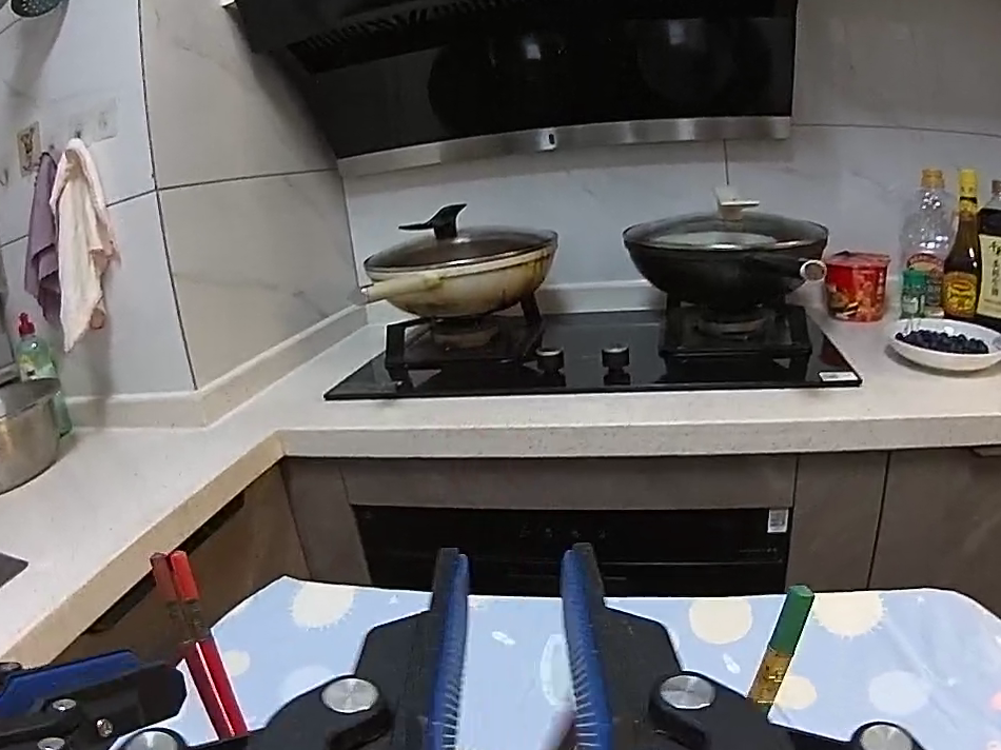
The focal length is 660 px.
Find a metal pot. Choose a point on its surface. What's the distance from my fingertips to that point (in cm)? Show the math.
Where the fingertips would meet: pixel (518, 589), depth ≈ 12.9 cm
Metal pot: pixel (458, 273), depth ≈ 93.6 cm
Ahead = object depth − fingertip depth = 93.6 − 12.9 = 80.7 cm
Right of the fingertips ≈ -8.0 cm
Down from the fingertips ≈ -23.4 cm
Straight-line distance = √(ahead² + right² + down²) = √(80.7² + (-8.0)² + (-23.4)²) = 84.4 cm
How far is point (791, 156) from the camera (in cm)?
110.2
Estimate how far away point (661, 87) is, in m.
1.03
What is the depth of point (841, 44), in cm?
99.6
